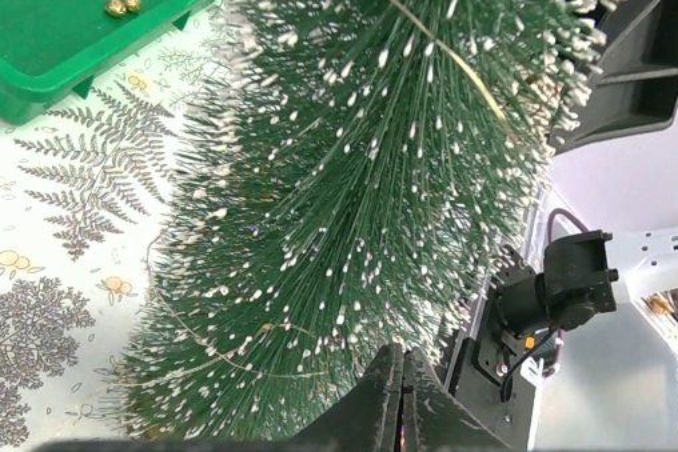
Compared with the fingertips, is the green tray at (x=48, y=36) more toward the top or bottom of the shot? Top
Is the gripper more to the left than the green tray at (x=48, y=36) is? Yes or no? No
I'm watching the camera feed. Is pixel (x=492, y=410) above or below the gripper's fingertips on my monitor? Below
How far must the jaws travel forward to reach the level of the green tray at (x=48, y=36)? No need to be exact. 12 inches
